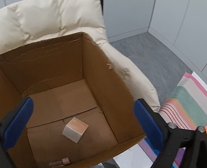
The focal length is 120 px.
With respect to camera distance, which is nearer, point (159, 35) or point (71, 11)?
point (71, 11)

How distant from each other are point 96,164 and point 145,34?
160.9cm

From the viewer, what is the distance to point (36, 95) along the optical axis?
413mm

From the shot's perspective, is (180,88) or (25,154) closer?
(25,154)

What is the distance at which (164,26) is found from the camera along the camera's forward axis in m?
1.239

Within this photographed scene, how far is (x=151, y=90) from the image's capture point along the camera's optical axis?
1.153ft

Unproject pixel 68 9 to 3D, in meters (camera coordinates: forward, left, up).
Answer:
(0.398, 0.128, 0.286)

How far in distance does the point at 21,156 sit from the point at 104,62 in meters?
0.320

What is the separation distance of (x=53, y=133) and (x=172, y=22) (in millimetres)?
1476

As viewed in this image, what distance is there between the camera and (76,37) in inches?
12.47

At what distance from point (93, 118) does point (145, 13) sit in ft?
4.452

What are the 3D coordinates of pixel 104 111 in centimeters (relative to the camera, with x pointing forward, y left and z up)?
(39.4, -0.5, -9.1)

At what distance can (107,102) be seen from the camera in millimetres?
337

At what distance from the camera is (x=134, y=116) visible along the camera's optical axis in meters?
0.226

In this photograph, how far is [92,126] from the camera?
38.1cm

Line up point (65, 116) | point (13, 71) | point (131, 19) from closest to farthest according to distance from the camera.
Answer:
point (13, 71), point (65, 116), point (131, 19)

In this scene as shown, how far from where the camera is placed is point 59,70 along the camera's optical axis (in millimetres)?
395
